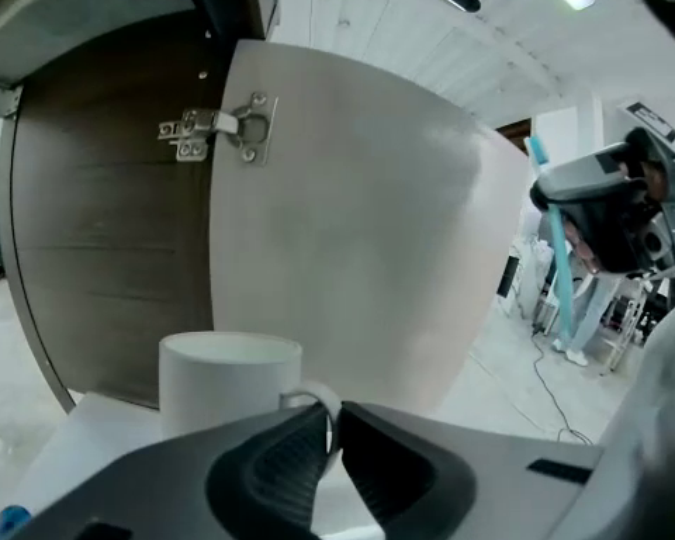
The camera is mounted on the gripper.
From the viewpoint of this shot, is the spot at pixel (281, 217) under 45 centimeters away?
Yep
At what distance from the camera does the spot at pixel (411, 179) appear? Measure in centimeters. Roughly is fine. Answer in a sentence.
The spot at pixel (411, 179) appears at a camera distance of 20 centimeters.
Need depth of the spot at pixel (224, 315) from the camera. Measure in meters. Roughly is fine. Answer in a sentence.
From where the picture was taken, the spot at pixel (224, 315) is about 0.19 meters away.
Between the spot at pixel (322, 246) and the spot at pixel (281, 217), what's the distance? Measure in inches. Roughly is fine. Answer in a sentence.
Going straight from the spot at pixel (322, 246) to the spot at pixel (281, 217) covers 2 inches.
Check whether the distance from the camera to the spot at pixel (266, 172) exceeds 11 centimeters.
Yep
